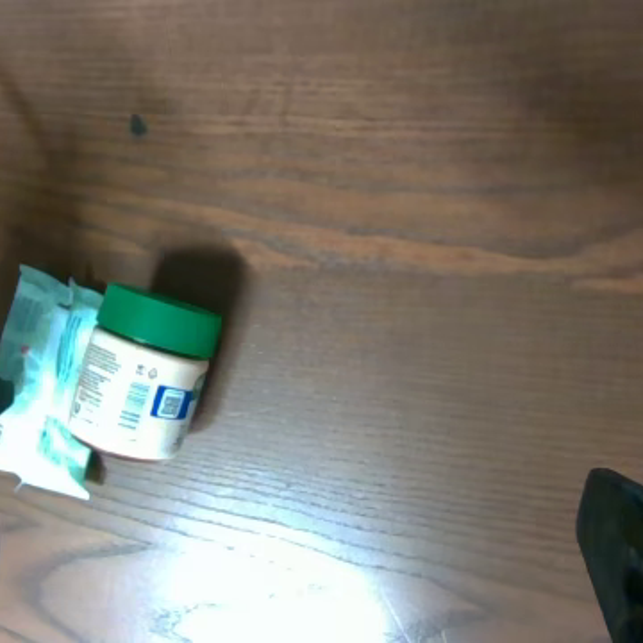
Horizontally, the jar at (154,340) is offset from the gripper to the left.
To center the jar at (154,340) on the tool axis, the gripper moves 62 mm to the left and 61 mm down.
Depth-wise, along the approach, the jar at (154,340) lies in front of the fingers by 191 mm.
